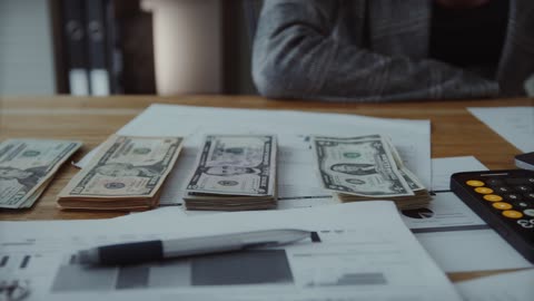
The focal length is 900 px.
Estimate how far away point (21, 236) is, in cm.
57.7
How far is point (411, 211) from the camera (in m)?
0.623
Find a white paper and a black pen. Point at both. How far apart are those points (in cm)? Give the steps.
White paper: at (287, 141), depth ≈ 77.3 cm
Black pen: at (187, 246), depth ≈ 54.9 cm
Gap in the image plane ≈ 9.4 cm
Depth gap = 77.3 − 54.9 = 22.4 cm
Straight-line distance = √(gap in the image plane² + depth gap²) = √(9.4² + 22.4²) = 24.3 cm
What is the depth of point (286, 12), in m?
0.991
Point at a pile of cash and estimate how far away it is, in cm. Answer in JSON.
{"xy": [122, 174], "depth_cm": 66.7}
